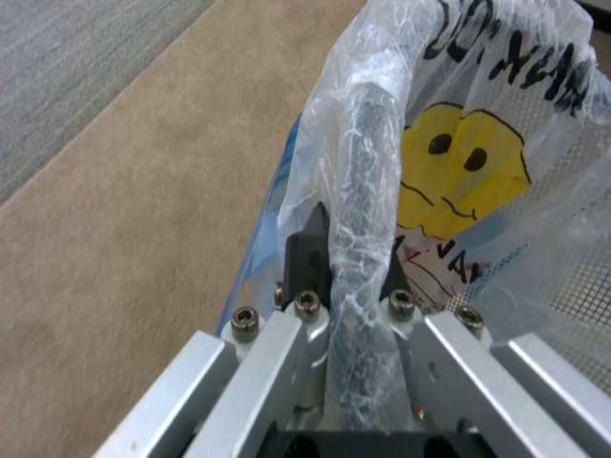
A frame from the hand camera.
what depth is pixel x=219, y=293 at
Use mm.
around 463 millimetres

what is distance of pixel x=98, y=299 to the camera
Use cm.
around 43.6 centimetres

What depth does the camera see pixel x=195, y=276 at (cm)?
around 47.1 centimetres

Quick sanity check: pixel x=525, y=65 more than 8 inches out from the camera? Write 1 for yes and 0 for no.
0

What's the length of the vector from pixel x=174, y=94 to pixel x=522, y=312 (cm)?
around 67.7 centimetres

